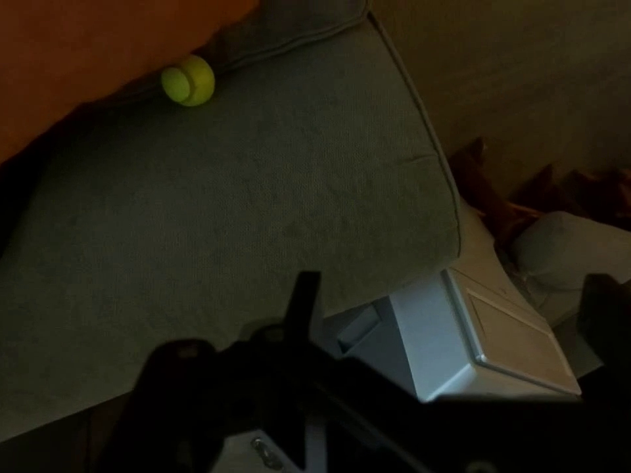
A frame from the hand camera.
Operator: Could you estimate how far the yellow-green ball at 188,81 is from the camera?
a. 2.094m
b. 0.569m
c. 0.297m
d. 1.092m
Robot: b
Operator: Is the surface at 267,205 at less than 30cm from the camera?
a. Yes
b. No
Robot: b
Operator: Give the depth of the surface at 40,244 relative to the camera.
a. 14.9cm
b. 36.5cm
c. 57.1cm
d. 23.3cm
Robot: c
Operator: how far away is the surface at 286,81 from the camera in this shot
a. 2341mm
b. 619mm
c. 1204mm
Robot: b
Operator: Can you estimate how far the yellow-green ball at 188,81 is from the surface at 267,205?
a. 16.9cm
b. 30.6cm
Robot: a
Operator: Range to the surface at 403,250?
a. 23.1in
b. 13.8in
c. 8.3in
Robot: a
